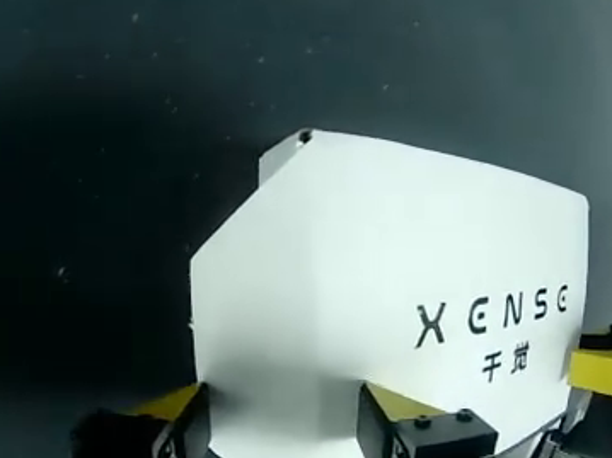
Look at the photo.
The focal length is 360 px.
- Distance of the box at (x=387, y=303) relative to the spot at (x=391, y=164)?
- 4.8 cm
- Say the depth of the spot at (x=362, y=383).
- 11.7 cm
- What depth would a depth sensor at the camera report for the box at (x=387, y=303)?
- 11.9 cm
- I need to know: is the spot at (x=224, y=14) over 27 cm from the camera?
- no
- i need the depth for the spot at (x=375, y=213)
- 11.7 cm
- Not the pixel distance, the real one: how far is the spot at (x=362, y=383) from the spot at (x=115, y=366)?
- 9.6 cm
- The spot at (x=224, y=14) and the spot at (x=375, y=213): distance?
- 10.4 cm
